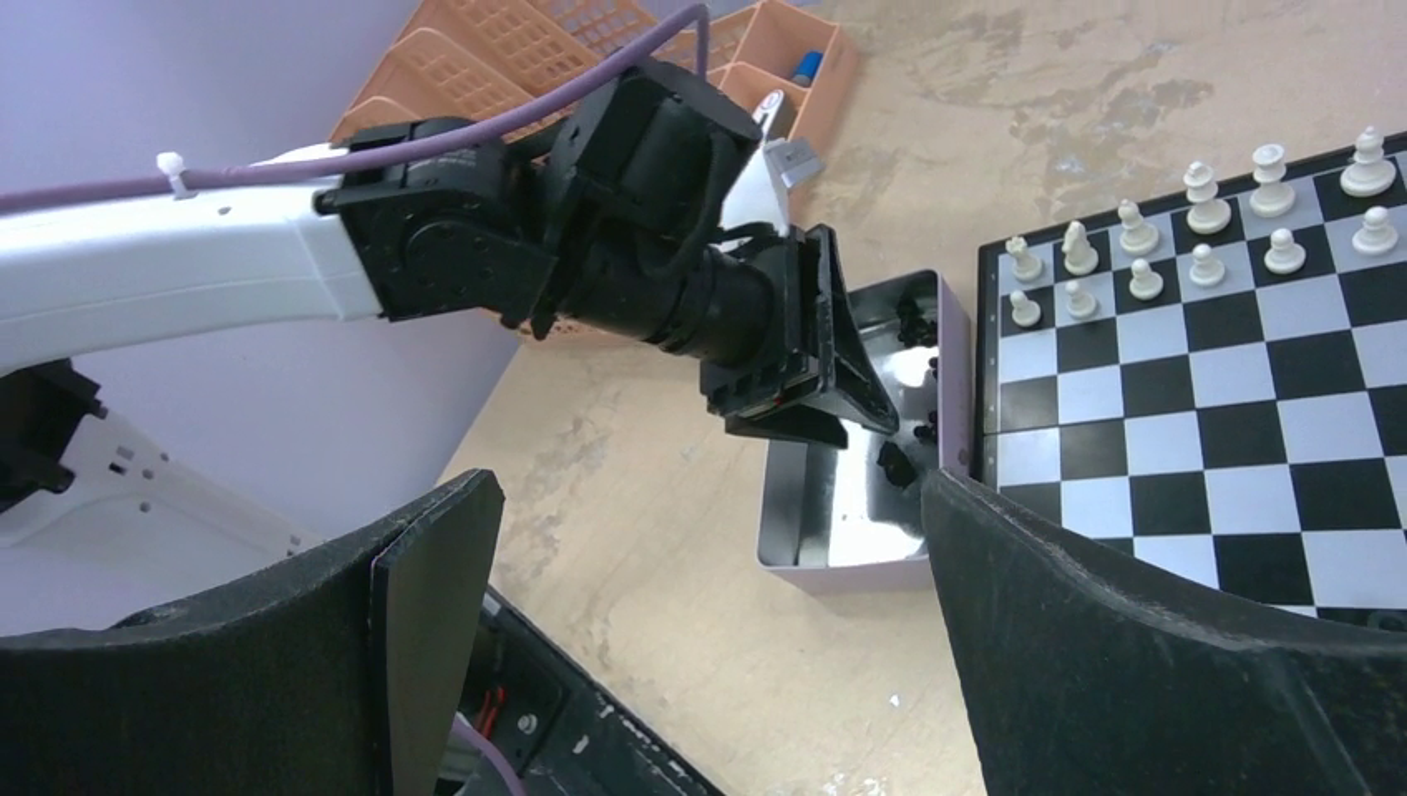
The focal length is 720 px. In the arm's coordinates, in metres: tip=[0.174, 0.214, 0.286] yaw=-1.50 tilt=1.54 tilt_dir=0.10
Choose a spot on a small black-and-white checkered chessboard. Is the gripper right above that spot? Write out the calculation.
Small black-and-white checkered chessboard: pixel (1193, 423)
Where the gripper would land: (1070, 728)
Gap right in the picture ≈ 0.095 m
Gap up in the picture ≈ 0.124 m
Picture right, in the arm's axes = (cos(yaw), sin(yaw)) = (cos(-1.50), sin(-1.50)) = (0.071, -0.997)
Picture up, in the arm's axes = (-sin(yaw), cos(yaw)) = (0.997, 0.071)
Move = gap right × picture right + gap up × picture up = 0.095 × (0.071, -0.997) + 0.124 × (0.997, 0.071) = (0.130, -0.086) m
New position = tip + move = (0.174, 0.214) + (0.130, -0.086) = (0.304, 0.128) m
Length of the move = √(0.130² + (-0.086)²) = 0.156 m
Lined up (within 0.02 m)? 0.156 ≥ 0.02, so no
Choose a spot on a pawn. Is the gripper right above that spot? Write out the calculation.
Pawn: pixel (1286, 252)
Where the gripper would land: (1070, 728)
Gap right in the picture ≈ 0.161 m
Gap up in the picture ≈ 0.192 m
Picture right, in the arm's axes = (cos(yaw), sin(yaw)) = (cos(-1.50), sin(-1.50)) = (0.071, -0.997)
Picture up, in the arm's axes = (-sin(yaw), cos(yaw)) = (0.997, 0.071)
Move = gap right × picture right + gap up × picture up = 0.161 × (0.071, -0.997) + 0.192 × (0.997, 0.071) = (0.203, -0.147) m
New position = tip + move = (0.174, 0.214) + (0.203, -0.147) = (0.377, 0.067) m
Length of the move = √(0.203² + (-0.147)²) = 0.251 m
Lined up (within 0.02 m)? 0.251 ≥ 0.02, so no
